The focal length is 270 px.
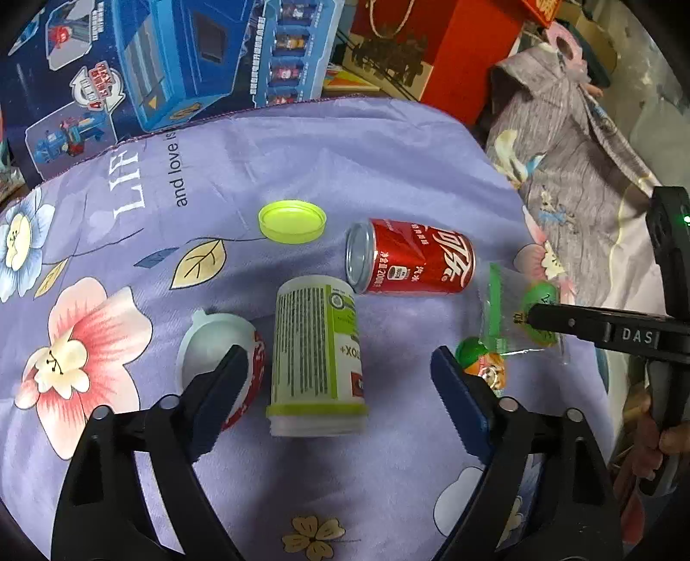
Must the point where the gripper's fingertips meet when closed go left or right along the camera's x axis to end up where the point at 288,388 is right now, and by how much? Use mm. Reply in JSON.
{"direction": "left", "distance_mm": 22}

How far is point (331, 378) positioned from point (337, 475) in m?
0.078

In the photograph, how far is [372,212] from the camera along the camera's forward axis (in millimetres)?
252

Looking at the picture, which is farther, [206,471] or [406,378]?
[406,378]

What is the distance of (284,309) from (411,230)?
0.107 metres

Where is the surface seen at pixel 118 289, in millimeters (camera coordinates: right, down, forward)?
(-176, 8, 158)

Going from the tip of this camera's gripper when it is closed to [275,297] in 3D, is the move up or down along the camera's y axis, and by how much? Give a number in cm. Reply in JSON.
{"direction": "up", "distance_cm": 2.2}

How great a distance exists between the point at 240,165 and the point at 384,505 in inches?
12.28

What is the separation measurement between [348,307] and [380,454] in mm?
102

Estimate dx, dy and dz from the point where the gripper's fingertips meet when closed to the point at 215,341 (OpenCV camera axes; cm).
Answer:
(-7.6, 0.3, 1.8)

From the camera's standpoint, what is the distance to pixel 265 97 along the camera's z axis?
0.248 metres

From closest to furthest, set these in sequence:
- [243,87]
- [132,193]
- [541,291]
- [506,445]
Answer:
[506,445] → [541,291] → [132,193] → [243,87]

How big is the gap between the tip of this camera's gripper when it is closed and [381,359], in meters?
0.065

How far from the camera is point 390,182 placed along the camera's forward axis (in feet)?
0.896

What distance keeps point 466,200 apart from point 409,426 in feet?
0.848

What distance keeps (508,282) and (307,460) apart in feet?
0.628

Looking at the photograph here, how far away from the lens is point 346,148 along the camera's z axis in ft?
0.905

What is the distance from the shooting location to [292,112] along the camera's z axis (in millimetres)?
260

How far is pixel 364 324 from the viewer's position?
194 millimetres

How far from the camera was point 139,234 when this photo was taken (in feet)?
0.617

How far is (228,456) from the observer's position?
4.93 inches

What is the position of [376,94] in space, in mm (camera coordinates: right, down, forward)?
(80, -382, 447)

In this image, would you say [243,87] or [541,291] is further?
[243,87]

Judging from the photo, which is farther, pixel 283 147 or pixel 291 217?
pixel 283 147

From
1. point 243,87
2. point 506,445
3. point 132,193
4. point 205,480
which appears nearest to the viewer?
point 506,445

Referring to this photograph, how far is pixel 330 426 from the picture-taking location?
109 millimetres

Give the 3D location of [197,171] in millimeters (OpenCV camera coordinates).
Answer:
(-136, -105, 216)
